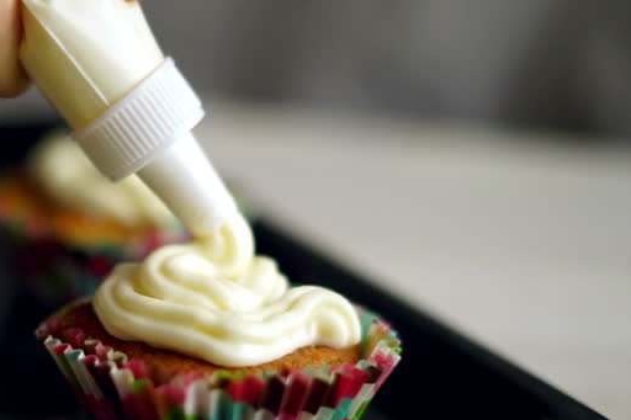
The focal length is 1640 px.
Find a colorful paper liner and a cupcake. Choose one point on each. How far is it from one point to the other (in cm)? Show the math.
Colorful paper liner: pixel (226, 411), depth: about 31.0 cm
Cupcake: pixel (221, 363), depth: about 31.2 cm
Difference across the image: about 0.9 cm
Depth difference = 31.2 - 31.0 = 0.2 cm
Straight-line distance = sqrt(difference across the image^2 + depth difference^2) = sqrt(0.9^2 + 0.2^2) = 0.9 cm
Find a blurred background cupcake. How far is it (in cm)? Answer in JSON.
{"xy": [73, 219], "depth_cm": 47.0}
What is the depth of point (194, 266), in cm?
33.1
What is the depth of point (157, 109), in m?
0.315
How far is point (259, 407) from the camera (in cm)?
31.1
